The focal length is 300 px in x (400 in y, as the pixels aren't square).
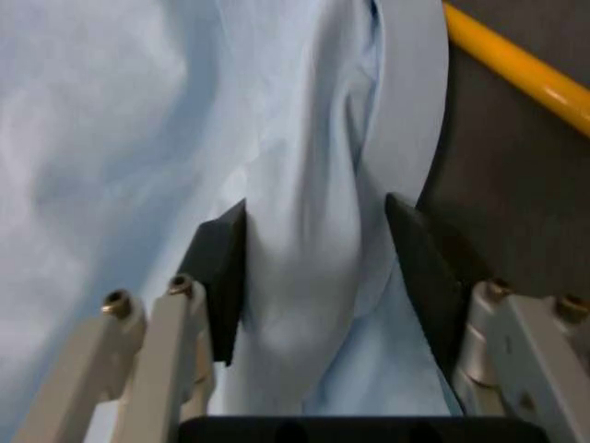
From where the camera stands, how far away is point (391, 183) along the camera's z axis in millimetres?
144

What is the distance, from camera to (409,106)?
13.7 centimetres

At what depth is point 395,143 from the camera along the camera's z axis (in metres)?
0.14
